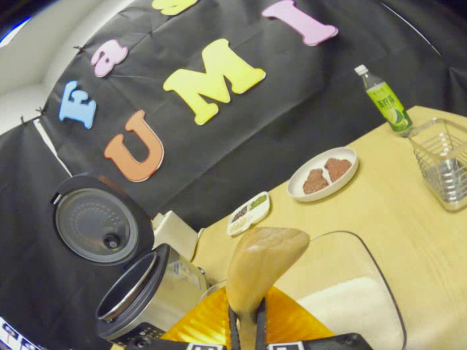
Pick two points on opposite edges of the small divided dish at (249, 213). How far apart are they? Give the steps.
Real size ≈ 17.7 cm
Edges: (226, 230), (270, 199)
Apparent size = √((270 − 226)² + (230 − 199)²) = 54 px
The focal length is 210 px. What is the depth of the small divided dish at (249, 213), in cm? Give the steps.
Distance = focal length × real size / apparent size = 210 × 17.7 / 54 = 68.8 cm
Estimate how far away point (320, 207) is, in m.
0.45
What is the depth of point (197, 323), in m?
0.09
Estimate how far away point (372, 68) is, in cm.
50.0
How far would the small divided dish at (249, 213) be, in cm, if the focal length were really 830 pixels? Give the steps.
Distance = focal length × real size / apparent size = 830 × 17.7 / 54 = 272.1 cm
